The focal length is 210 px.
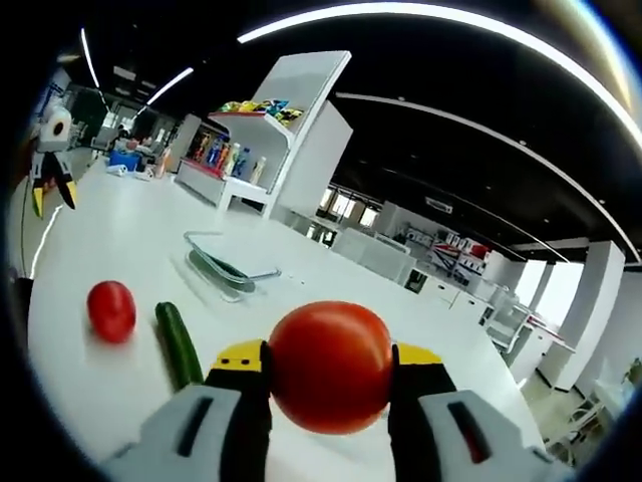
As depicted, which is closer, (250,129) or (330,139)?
(250,129)

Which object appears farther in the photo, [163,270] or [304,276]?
[304,276]

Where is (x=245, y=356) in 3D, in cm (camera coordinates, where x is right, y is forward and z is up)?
(-4.1, 8.2, -5.4)

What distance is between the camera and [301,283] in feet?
1.819

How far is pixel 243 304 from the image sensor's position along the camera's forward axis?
340 mm

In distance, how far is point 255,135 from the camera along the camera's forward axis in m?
1.228

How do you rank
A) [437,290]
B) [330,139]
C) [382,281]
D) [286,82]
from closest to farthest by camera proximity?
1. [382,281]
2. [286,82]
3. [437,290]
4. [330,139]

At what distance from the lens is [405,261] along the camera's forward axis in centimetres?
110.2

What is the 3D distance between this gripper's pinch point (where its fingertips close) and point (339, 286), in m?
0.540

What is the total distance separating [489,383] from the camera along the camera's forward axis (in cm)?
34.6

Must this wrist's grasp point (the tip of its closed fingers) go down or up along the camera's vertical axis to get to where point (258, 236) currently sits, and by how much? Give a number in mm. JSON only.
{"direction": "up", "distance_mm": 76}

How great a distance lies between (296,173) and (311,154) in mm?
410

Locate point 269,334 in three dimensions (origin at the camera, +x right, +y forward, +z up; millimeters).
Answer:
(-101, 299, -147)

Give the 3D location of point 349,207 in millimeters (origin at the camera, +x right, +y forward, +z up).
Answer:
(431, 5571, 913)

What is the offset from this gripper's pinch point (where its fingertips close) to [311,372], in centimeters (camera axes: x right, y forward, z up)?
(-2.1, -5.1, 0.1)

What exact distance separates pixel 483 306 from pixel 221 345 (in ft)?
8.279

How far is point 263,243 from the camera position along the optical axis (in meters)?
0.751

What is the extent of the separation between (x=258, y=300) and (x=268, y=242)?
448mm

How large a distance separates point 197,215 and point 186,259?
0.398m

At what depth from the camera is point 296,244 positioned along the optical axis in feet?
3.116

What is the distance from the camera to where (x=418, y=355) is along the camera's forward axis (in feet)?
0.280

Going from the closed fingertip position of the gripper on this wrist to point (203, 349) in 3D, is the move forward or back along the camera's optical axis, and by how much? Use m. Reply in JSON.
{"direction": "forward", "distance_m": 0.077}

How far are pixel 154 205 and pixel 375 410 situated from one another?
0.833 meters

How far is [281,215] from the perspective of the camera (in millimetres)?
3116

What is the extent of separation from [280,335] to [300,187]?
10.942ft

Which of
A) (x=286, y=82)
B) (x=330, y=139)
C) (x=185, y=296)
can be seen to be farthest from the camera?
(x=330, y=139)
